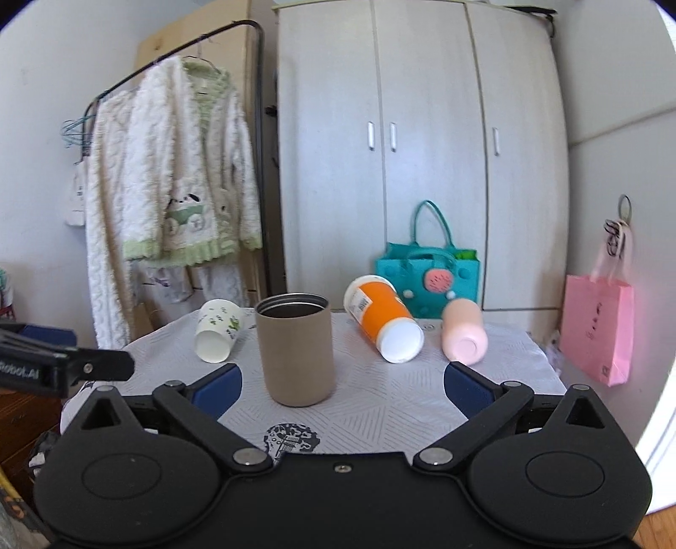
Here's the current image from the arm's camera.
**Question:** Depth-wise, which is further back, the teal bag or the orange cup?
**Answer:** The teal bag is further.

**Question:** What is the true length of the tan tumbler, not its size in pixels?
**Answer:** That's around 118mm.

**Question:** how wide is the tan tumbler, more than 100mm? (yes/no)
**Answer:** No

